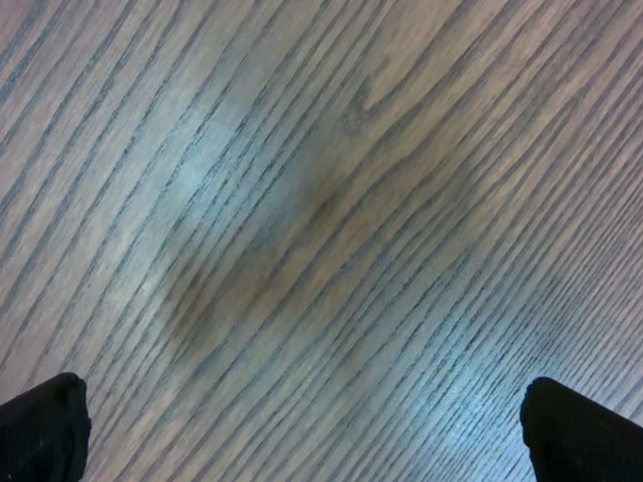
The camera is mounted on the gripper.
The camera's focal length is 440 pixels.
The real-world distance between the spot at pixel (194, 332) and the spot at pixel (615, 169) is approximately 0.177 meters.
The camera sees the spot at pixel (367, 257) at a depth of 0.170 meters.
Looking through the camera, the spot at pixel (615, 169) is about 0.171 meters away.
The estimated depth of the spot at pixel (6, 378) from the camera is 0.168 meters.
